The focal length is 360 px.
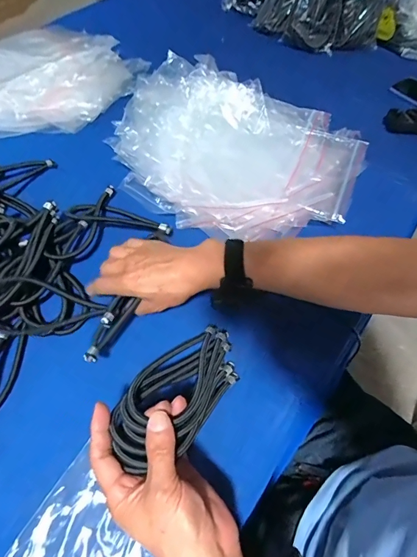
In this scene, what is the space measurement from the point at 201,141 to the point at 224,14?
0.794 m

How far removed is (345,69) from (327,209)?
0.659m

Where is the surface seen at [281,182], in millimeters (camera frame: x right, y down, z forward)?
(112, -145, 550)

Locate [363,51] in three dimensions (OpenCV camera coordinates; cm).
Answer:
(39.9, -58.5, 93.4)

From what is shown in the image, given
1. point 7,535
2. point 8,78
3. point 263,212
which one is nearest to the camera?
point 7,535

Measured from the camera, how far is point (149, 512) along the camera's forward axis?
0.277 m

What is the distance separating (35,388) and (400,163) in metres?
0.708

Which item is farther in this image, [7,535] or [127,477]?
[7,535]

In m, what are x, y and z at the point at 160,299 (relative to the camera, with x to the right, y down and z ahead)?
(-0.056, 0.025, 0.425)

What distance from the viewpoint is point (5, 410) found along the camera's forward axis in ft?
1.408

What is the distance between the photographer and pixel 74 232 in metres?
0.552

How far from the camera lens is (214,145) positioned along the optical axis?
57.6 centimetres

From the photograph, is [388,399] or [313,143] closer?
[313,143]

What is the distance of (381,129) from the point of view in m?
0.734

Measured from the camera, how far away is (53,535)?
354mm

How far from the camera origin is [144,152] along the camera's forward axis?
0.588 meters

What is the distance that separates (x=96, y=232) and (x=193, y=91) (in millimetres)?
294

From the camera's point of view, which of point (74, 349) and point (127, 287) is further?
point (74, 349)

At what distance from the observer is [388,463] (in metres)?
0.463

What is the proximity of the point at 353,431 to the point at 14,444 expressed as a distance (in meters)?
0.428

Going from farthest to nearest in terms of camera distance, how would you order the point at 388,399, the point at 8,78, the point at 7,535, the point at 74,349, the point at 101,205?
the point at 388,399 → the point at 8,78 → the point at 101,205 → the point at 74,349 → the point at 7,535

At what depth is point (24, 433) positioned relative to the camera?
0.427 meters

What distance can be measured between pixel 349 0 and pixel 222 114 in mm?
571
